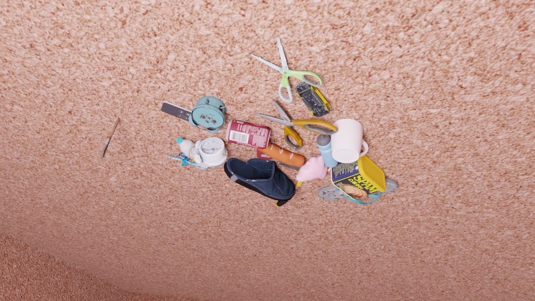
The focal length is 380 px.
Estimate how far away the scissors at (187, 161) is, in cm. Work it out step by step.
Edges: (168, 156), (207, 168)
Actual span across the line of sight ≈ 13.2 cm
Span in the image = sqrt((207 - 168)^2 + (168 - 156)^2) = 41 px
Distance = focal length * actual span / span in the image = 380 * 13.2 / 41 = 122.3 cm
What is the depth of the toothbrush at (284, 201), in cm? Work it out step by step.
Edges: (276, 206), (302, 182)
Actual span across the line of sight ≈ 12.4 cm
Span in the image = sqrt((302 - 276)^2 + (206 - 182)^2) = 35 px
Distance = focal length * actual span / span in the image = 380 * 12.4 / 35 = 134.6 cm
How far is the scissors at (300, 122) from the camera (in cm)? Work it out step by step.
Edges: (255, 113), (336, 130)
Actual span across the line of sight ≈ 21.7 cm
Span in the image = sqrt((336 - 255)^2 + (130 - 113)^2) = 83 px
Distance = focal length * actual span / span in the image = 380 * 21.7 / 83 = 99.3 cm
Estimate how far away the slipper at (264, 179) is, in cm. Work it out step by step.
Edges: (228, 159), (294, 195)
Actual span across the line of sight ≈ 22.8 cm
Span in the image = sqrt((294 - 228)^2 + (195 - 159)^2) = 75 px
Distance = focal length * actual span / span in the image = 380 * 22.8 / 75 = 115.5 cm
